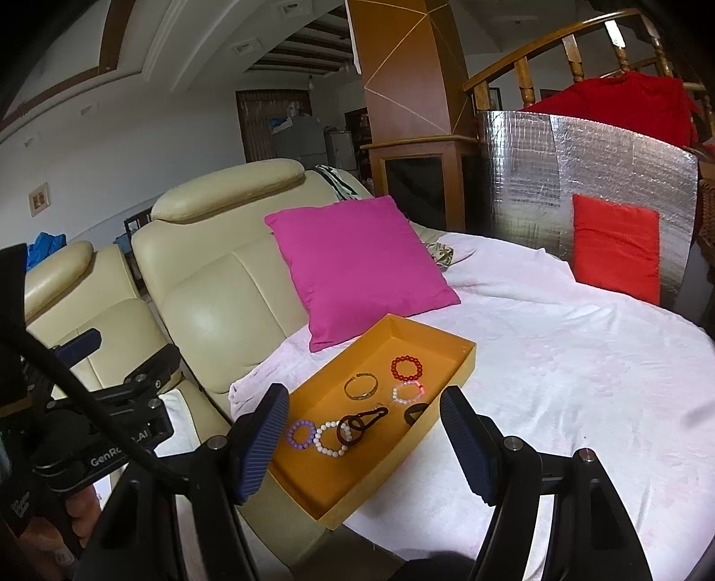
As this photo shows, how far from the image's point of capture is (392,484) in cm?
32.4

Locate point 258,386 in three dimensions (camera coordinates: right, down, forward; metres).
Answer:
(-0.219, 0.152, 0.540)

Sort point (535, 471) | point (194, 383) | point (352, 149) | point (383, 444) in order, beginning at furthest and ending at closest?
point (352, 149) → point (194, 383) → point (383, 444) → point (535, 471)

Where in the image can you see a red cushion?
(617, 250)

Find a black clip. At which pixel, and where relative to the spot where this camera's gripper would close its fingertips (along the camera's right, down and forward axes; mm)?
(376,414), offset (22, 123, 295)

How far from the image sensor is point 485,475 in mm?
78

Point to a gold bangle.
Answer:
[361,387]

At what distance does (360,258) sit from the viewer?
620mm

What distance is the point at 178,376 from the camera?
612 mm

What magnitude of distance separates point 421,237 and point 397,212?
215 millimetres

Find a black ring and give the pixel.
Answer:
(416, 414)

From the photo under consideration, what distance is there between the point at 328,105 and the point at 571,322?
5831 millimetres

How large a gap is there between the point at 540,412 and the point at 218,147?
456.0cm

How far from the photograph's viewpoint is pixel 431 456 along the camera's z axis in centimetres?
34.5

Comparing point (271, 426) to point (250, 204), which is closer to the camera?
point (271, 426)

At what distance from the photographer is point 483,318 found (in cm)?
60.1

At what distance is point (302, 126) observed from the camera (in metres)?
3.59

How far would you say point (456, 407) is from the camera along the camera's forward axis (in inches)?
4.44

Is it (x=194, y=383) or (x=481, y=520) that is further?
(x=194, y=383)

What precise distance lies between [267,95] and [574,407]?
532.8cm

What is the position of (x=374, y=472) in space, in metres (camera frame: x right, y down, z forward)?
(0.016, 0.193, 0.299)

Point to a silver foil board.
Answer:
(581, 161)

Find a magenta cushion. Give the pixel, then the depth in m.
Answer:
(358,268), 0.610 m
